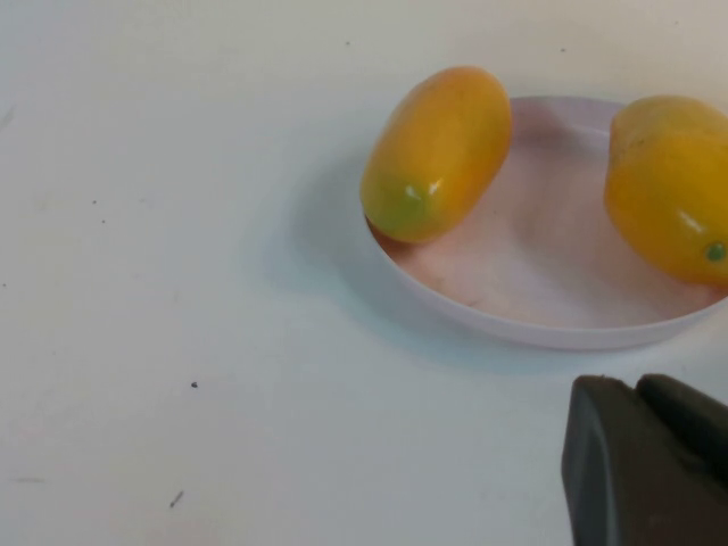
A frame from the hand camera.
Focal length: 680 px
the pink plate located at (536, 295) distance from lens	295 millimetres
